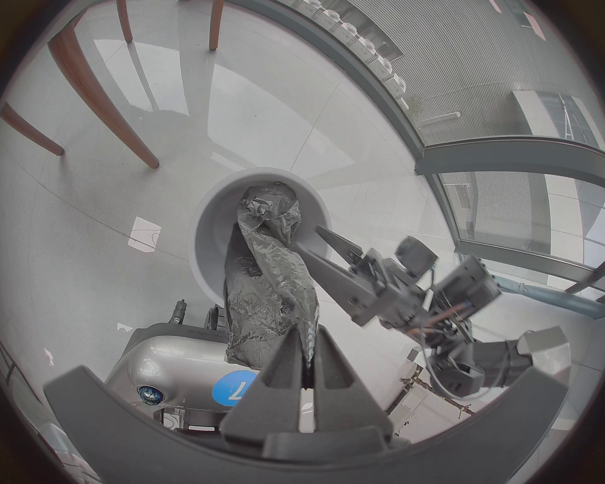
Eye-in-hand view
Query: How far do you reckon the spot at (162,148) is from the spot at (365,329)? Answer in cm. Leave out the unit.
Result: 105.8
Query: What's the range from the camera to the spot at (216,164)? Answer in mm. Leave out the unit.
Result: 353
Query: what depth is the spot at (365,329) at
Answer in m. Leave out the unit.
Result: 0.753
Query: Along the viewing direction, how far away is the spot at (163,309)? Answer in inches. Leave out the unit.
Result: 12.7
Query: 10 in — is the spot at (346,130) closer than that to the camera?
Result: No
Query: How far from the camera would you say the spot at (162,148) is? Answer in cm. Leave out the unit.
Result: 28.3
